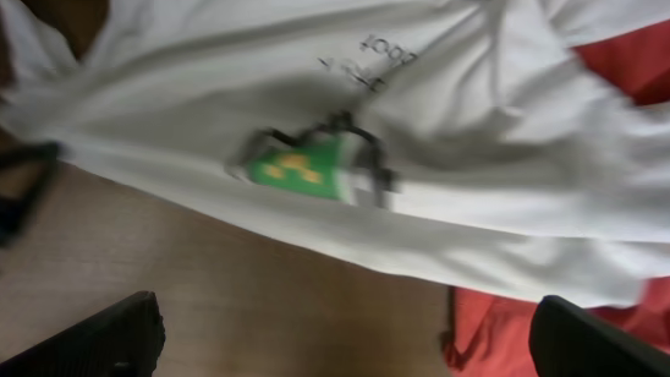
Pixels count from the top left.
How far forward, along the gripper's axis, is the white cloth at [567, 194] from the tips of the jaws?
Roughly 6.7in
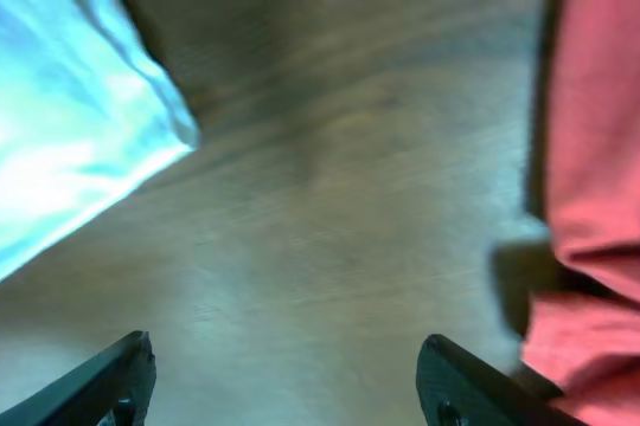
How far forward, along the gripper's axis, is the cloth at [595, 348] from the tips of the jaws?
Roughly 1.0in
